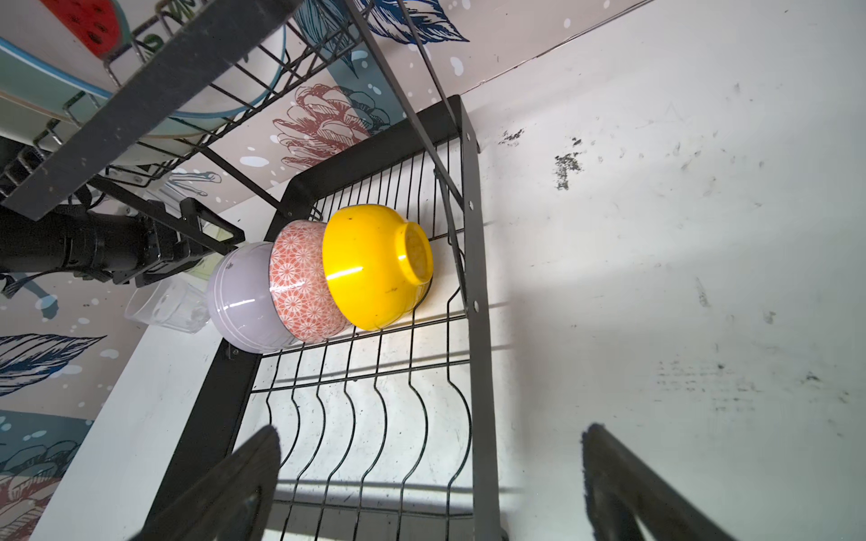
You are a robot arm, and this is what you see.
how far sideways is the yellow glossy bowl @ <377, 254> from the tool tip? left 39 millimeters
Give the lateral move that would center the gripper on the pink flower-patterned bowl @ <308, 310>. left 103 millimeters
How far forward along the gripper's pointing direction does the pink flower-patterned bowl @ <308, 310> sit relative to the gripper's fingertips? around 155 millimeters
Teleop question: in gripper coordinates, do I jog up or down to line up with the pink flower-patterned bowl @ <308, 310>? down
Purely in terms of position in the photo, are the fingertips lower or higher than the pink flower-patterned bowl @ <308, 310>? lower
